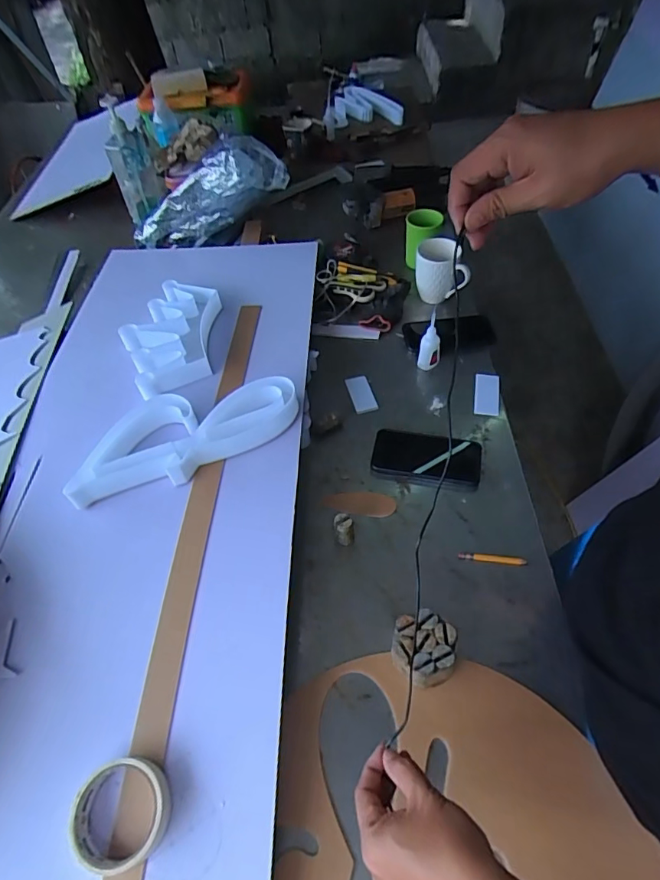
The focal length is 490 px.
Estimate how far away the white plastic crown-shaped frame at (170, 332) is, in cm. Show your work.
Edge pixels: (170, 280), (170, 392)
Actual span ≈ 19.8 cm
Span in pixels = 392 − 280 = 112 px
Distance from the camera = focal length × actual span / span in pixels = 490 × 19.8 / 112 = 86.6 cm
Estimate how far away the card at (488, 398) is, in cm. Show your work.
Edge pixels: (488, 374), (486, 416)
Actual span ≈ 7.3 cm
Span in pixels = √((488 − 486)² + (416 − 374)²) = 42 px
Distance from the camera = focal length × actual span / span in pixels = 490 × 7.3 / 42 = 85.2 cm
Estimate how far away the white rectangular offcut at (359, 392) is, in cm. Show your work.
Edge pixels: (355, 377), (368, 412)
Actual span ≈ 6.7 cm
Span in pixels = √((368 − 355)² + (412 − 377)²) = 37 px
Distance from the camera = focal length × actual span / span in pixels = 490 × 6.7 / 37 = 88.7 cm
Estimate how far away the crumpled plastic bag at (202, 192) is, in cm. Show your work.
Edge pixels: (139, 245), (270, 149)
Actual span ≈ 35.5 cm
Span in pixels = √((270 − 139)² + (245 − 149)²) = 162 px
Distance from the camera = focal length × actual span / span in pixels = 490 × 35.5 / 162 = 107.4 cm
